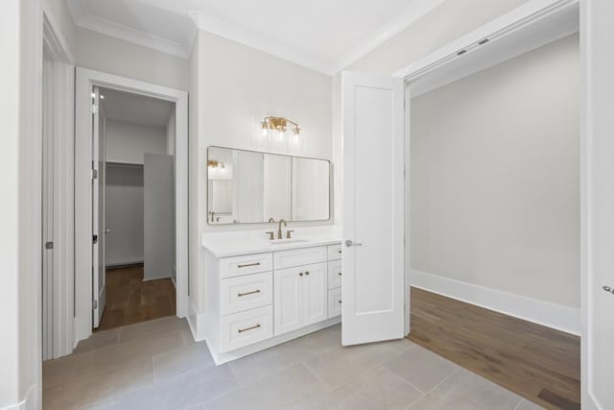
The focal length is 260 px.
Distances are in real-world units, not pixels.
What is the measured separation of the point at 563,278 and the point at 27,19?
14.4 feet

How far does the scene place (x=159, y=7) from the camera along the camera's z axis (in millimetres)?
2258

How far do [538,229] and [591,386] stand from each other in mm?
1813

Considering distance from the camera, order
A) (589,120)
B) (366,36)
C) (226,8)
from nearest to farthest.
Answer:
(589,120) < (226,8) < (366,36)

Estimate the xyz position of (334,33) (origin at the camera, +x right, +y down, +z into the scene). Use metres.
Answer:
(0.27, -1.72, 2.65)

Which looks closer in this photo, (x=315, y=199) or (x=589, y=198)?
(x=589, y=198)

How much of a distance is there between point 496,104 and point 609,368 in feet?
8.99

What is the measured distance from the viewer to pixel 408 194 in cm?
242

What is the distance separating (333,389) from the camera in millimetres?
1704

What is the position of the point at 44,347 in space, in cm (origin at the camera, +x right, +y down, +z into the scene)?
(-202, 109, 203)

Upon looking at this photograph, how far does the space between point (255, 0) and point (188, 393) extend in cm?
296

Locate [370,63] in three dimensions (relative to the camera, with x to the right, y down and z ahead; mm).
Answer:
(666, -1473, 2766)

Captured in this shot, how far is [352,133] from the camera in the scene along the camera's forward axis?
220 centimetres

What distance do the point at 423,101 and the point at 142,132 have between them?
4962mm

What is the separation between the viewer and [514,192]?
113 inches

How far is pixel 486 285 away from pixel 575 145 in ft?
5.42

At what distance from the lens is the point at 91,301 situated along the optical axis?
2430mm

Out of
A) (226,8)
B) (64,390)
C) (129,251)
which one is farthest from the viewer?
(129,251)

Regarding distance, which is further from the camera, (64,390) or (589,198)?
(64,390)

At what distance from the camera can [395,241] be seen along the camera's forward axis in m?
2.33

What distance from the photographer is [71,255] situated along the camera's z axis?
217 cm

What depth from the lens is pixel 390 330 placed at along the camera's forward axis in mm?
2318
